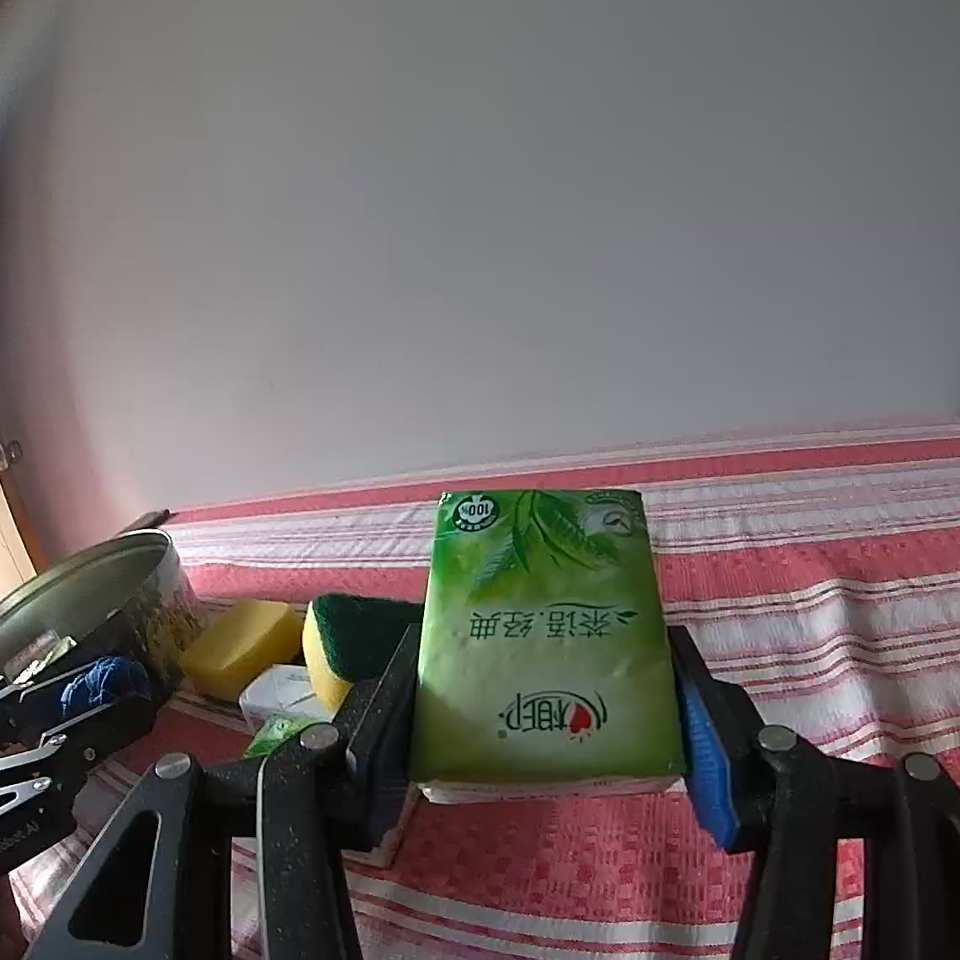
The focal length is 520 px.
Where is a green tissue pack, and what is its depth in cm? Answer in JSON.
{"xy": [545, 673], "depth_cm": 9.3}
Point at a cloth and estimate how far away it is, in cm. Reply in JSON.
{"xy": [900, 586], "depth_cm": 22.6}
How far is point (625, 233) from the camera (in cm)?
43.4
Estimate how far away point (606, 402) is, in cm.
50.4
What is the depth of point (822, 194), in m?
0.381
